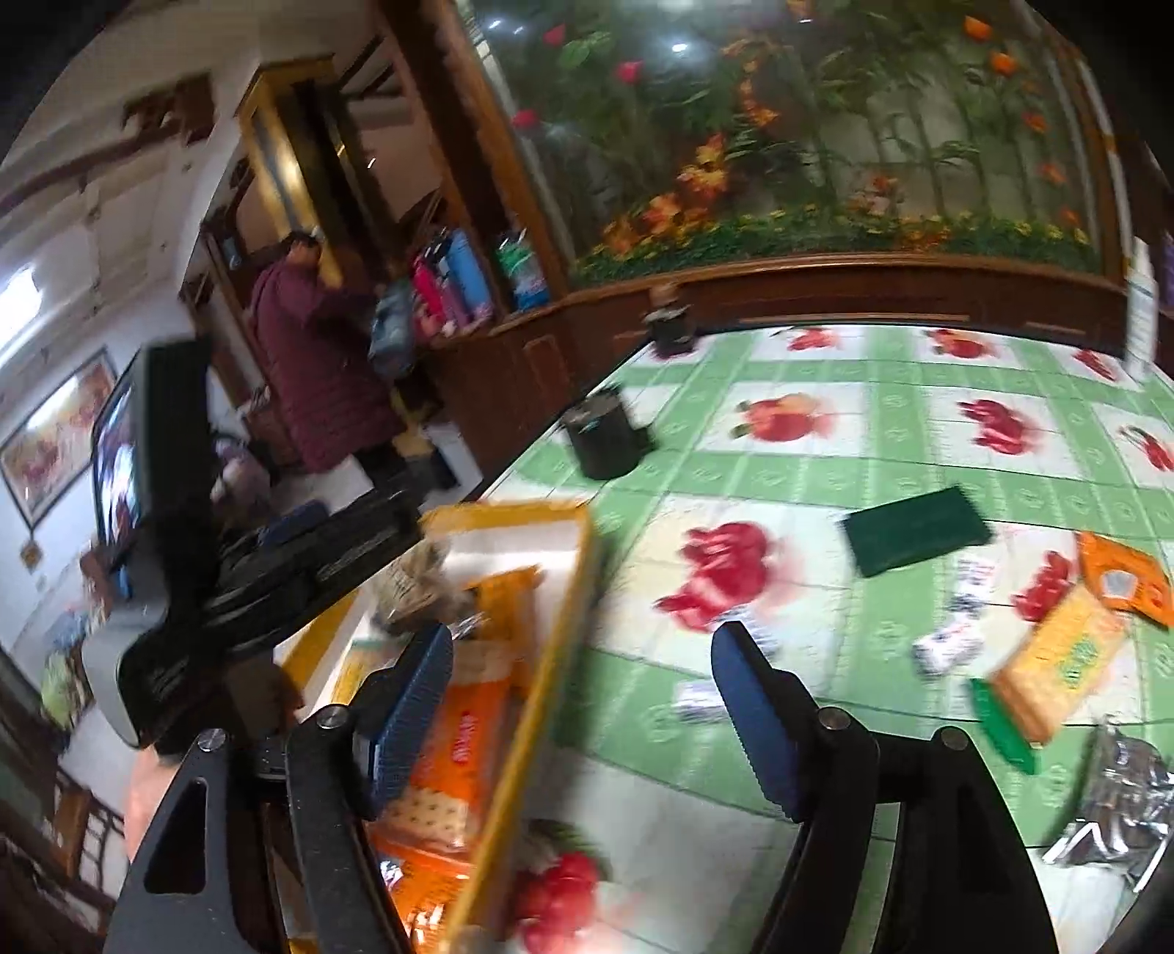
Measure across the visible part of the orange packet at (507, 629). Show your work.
Physical span ~ 3.4 cm
Edges: (477, 627), (535, 631)
Span in the image = sqrt((535 - 477)**2 + (631 - 627)**2) = 58 px
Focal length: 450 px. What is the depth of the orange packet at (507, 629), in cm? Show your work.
Distance from the camera = focal length * physical span / span in the image = 450 * 3.4 / 58 = 26.4 cm
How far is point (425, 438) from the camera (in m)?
2.065
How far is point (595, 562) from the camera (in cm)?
27.7
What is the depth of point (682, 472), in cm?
35.0
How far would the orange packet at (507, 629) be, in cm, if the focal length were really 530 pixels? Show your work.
Distance from the camera = focal length * physical span / span in the image = 530 * 3.4 / 58 = 31.1 cm
